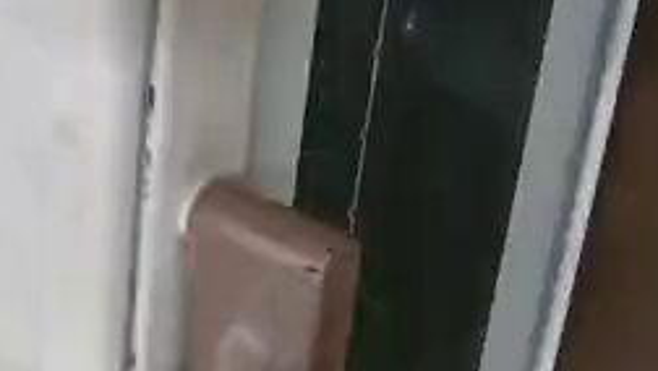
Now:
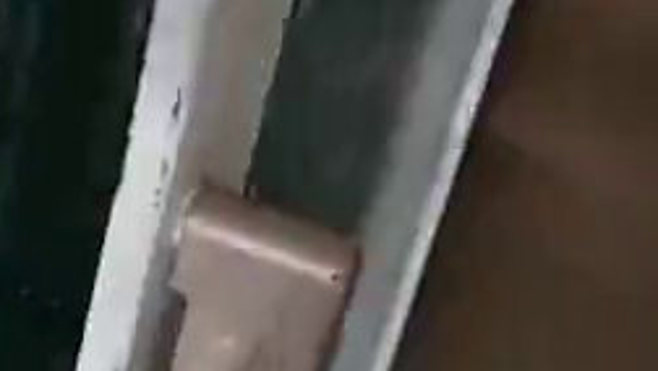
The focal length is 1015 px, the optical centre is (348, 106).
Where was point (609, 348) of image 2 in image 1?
out of view
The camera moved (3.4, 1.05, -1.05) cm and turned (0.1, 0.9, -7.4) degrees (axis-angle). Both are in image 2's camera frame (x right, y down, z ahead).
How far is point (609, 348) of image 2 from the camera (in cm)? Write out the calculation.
Same point in image 1: out of view, so can't triangulate
Estimated depth ≈ 30.0 cm
